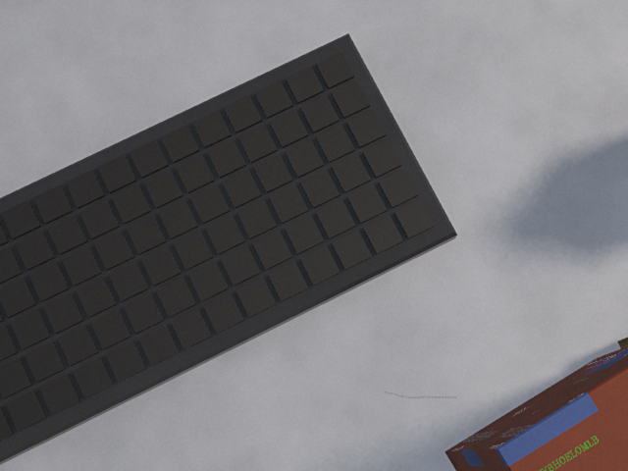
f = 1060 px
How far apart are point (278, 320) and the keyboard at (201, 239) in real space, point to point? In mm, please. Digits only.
60
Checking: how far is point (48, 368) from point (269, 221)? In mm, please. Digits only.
139
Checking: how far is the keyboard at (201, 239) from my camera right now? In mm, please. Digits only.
570
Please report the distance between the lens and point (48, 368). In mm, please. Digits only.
556
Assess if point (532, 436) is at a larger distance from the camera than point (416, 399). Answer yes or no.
No
